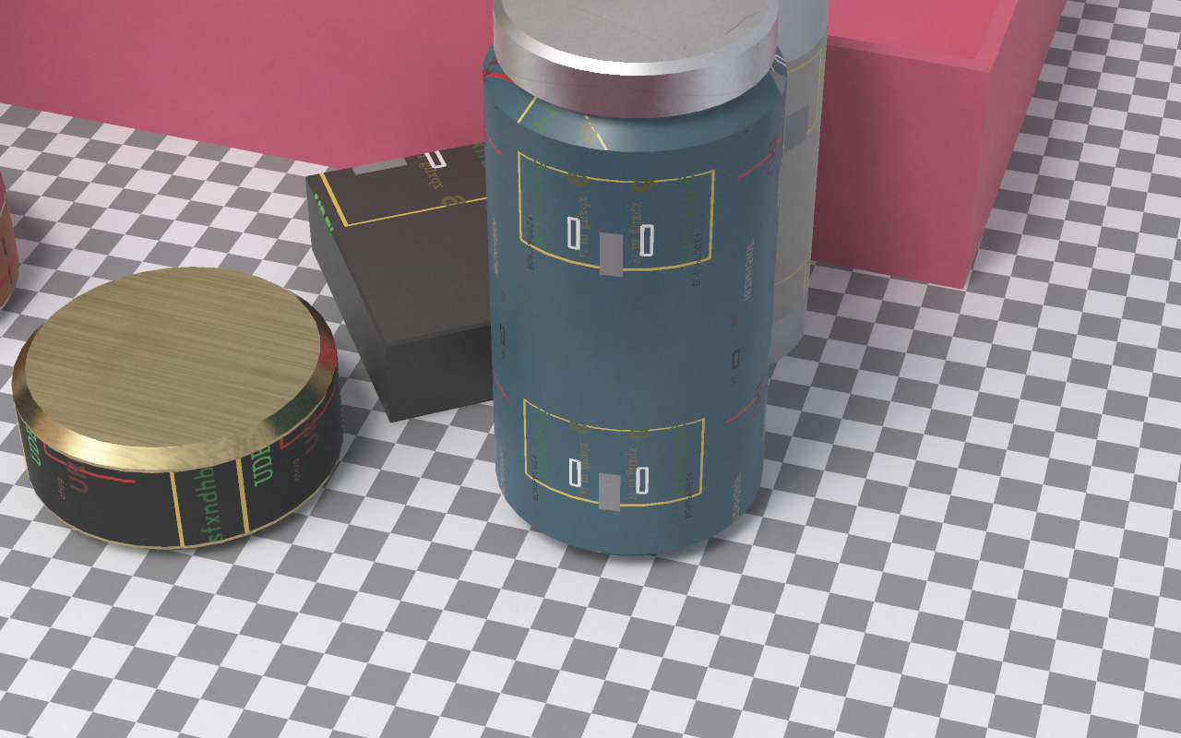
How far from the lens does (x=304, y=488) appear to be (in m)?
0.607

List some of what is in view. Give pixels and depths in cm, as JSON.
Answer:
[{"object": "jar", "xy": [632, 262], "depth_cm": 53.4}]

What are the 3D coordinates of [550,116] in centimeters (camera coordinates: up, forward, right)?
(5.7, 52.1, -0.9)

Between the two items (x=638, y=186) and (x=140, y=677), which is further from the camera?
(x=140, y=677)

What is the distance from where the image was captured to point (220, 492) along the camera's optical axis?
0.588 metres

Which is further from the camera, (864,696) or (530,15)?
(864,696)

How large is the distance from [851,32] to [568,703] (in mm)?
327

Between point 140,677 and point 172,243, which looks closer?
point 140,677

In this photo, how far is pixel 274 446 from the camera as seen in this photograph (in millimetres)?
589

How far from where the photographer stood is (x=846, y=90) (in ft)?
2.173

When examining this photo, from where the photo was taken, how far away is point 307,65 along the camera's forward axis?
2.363 feet

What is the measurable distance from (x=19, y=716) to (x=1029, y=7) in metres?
0.366

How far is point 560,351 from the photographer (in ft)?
1.825

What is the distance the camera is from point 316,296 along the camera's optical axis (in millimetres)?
688

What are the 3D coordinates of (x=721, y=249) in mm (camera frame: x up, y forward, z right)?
(28, 539, 30)

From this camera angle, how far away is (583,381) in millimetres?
559

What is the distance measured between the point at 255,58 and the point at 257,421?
0.178 meters

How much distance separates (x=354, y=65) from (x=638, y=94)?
0.224 m
